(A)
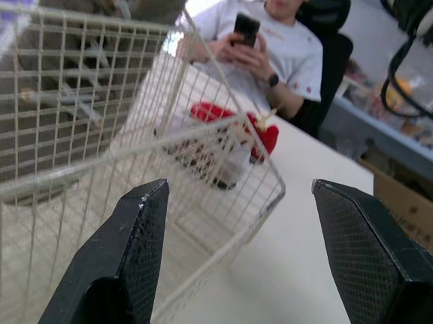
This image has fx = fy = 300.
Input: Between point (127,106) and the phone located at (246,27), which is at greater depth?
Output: the phone located at (246,27)
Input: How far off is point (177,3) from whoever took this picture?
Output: 21.4 centimeters
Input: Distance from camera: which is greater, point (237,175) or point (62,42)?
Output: point (237,175)
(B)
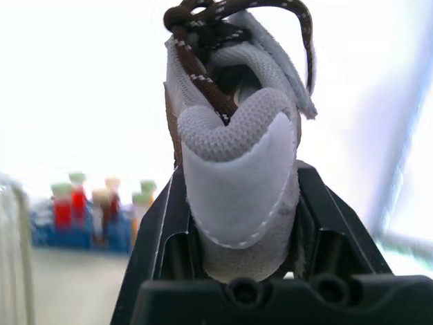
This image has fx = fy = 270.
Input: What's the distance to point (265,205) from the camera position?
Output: 6.1 centimeters
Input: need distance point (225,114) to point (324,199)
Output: 3.4 centimeters
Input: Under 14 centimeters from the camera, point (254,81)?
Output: yes
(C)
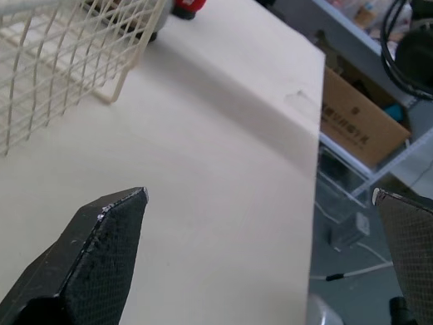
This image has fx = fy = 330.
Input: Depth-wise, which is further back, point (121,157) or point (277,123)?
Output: point (277,123)
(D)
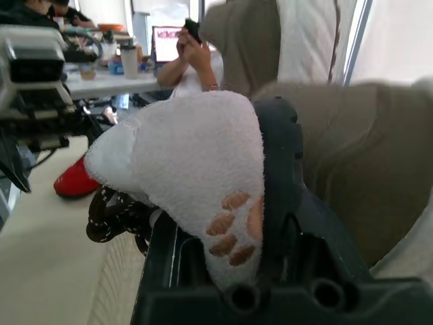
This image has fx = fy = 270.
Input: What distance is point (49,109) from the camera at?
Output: 21.6 centimeters
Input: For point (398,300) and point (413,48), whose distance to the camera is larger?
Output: point (413,48)
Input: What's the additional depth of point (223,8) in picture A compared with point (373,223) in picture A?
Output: 96.7 centimeters
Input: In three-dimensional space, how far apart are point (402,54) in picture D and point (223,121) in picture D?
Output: 101.0 centimeters
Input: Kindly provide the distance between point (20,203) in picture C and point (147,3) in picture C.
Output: 13.8 centimeters
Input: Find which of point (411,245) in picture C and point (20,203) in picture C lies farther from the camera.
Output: point (20,203) in picture C
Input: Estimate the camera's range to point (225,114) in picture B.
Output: 6.9 centimeters
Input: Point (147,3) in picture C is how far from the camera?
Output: 20.7 centimeters
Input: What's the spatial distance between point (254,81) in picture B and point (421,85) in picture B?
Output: 86.5 centimeters
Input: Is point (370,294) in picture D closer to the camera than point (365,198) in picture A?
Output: yes
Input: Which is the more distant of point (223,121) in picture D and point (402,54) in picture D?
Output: point (402,54) in picture D
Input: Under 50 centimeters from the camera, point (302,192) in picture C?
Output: yes
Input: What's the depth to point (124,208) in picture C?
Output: 8.2 centimeters
